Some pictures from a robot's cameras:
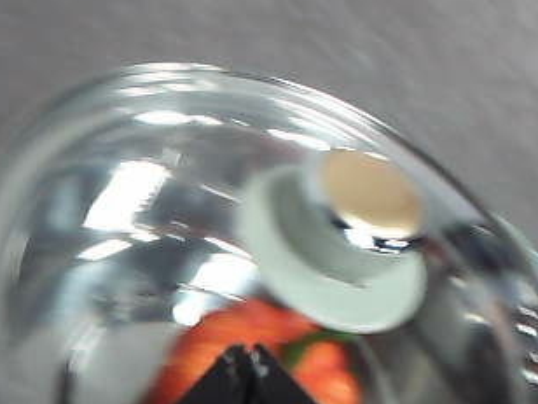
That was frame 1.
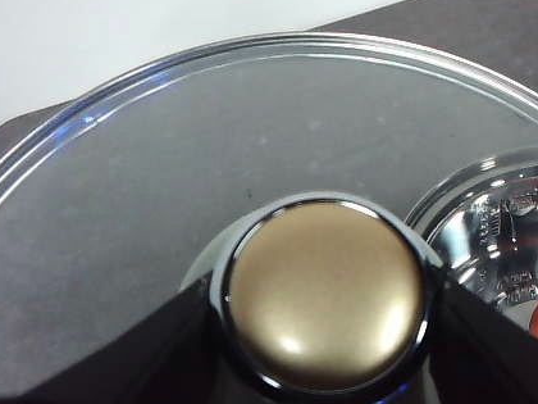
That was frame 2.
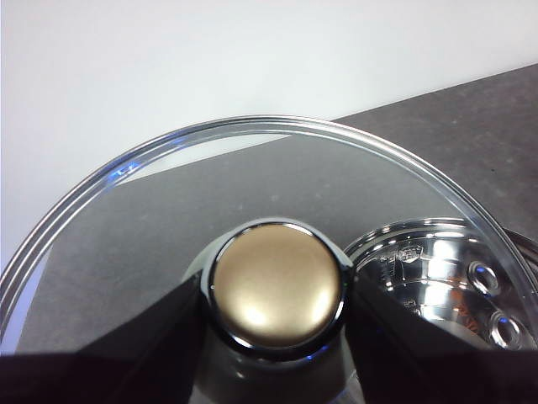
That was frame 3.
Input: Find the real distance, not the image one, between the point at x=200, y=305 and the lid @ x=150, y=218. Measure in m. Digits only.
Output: 0.664
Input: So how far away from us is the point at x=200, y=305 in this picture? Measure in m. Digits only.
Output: 0.112
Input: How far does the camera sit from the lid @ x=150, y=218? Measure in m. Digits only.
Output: 0.739
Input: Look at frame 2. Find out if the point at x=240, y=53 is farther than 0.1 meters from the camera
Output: yes
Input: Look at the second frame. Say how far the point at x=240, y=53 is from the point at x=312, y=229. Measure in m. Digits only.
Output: 0.116
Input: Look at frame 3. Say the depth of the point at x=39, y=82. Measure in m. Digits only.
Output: 0.672
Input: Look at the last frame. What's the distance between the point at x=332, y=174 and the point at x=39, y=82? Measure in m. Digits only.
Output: 0.550
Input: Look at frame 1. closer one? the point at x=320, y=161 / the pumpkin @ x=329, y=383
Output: point at x=320, y=161
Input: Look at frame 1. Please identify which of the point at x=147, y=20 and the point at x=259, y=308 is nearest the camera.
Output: point at x=259, y=308
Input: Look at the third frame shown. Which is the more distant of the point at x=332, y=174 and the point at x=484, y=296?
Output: point at x=332, y=174
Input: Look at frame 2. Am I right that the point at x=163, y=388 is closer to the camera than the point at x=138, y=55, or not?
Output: yes
